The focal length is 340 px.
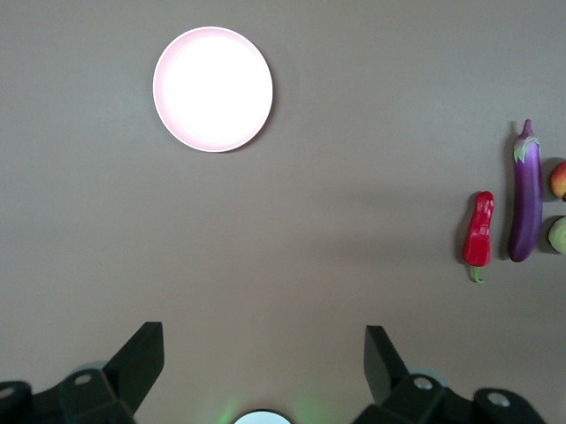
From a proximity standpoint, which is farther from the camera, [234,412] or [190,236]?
[234,412]

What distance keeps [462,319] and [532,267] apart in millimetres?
164

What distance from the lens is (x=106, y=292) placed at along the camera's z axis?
2.165 ft

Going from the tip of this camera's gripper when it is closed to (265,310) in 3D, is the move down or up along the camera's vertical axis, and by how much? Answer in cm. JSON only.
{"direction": "down", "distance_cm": 12.2}

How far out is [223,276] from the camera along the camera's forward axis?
651mm

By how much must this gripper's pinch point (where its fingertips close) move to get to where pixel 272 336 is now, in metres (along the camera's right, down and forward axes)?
(-0.015, 0.178, 0.512)

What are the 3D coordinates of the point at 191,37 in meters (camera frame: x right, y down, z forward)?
(-0.153, -0.290, 0.553)

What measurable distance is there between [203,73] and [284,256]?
351mm

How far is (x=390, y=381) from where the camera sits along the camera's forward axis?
0.114 m

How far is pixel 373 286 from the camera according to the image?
656 millimetres

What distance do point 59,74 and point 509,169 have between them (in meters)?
0.809

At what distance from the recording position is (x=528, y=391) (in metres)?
0.699

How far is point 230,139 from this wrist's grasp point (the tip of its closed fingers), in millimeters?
479

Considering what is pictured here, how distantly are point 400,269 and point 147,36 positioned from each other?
2.000 ft

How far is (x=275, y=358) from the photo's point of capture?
0.686 meters

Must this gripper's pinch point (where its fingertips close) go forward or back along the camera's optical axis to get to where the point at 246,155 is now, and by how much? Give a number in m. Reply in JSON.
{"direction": "forward", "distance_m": 0.443}

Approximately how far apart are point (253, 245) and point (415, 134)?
1.153 feet

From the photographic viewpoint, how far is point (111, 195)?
0.623 m

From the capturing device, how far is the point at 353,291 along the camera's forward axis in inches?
25.90

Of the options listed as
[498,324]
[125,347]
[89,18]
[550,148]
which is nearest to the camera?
[125,347]

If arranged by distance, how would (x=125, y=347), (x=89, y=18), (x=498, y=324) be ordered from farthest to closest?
(x=498, y=324)
(x=89, y=18)
(x=125, y=347)

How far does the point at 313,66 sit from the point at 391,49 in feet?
0.440

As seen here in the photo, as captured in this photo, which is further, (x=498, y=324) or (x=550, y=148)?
(x=498, y=324)

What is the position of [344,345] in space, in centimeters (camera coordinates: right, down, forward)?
(11.7, 25.9, 68.0)

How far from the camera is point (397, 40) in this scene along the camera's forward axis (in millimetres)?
571

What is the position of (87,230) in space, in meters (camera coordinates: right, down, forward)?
(-0.371, 0.027, 0.636)

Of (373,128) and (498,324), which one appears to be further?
(498,324)
